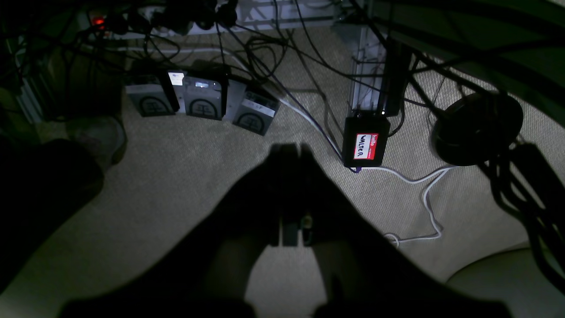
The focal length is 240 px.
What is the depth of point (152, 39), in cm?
52.6
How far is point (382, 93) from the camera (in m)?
0.528
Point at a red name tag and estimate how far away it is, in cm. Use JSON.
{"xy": [365, 145], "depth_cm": 57.9}
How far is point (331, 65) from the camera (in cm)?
55.7
